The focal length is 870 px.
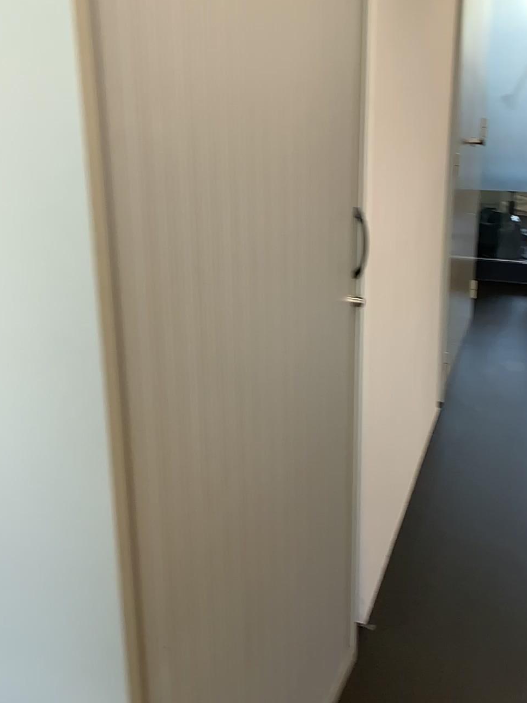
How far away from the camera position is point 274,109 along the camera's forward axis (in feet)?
4.36

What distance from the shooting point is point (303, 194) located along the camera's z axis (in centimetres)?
149

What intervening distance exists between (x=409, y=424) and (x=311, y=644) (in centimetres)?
106

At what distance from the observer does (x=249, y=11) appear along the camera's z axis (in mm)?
1200

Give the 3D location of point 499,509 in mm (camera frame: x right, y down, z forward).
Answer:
(746, 498, 2841)

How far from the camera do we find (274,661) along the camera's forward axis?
5.61ft

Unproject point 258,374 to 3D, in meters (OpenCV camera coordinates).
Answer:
(-0.01, 0.04, 1.42)

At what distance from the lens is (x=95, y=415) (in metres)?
1.00

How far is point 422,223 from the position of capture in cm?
275

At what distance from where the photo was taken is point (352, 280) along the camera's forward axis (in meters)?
1.87

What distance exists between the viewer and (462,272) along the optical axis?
448cm

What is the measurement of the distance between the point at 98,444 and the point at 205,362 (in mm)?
256

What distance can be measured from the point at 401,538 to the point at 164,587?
1.60 meters

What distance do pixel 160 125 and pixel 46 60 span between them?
0.67 ft

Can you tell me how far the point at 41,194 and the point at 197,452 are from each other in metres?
0.48

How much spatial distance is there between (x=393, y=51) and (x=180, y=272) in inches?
48.2

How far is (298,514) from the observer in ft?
5.67

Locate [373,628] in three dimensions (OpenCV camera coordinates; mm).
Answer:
(282, 714, 2343)
